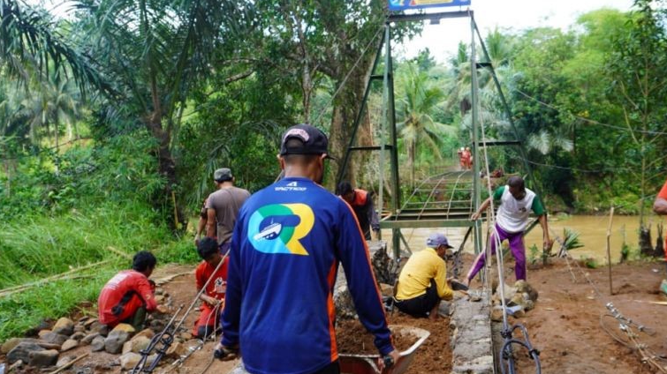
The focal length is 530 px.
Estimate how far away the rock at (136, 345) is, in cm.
510.2
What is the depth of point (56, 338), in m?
5.453
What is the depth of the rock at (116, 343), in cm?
517.6
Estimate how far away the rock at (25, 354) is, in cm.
505.1
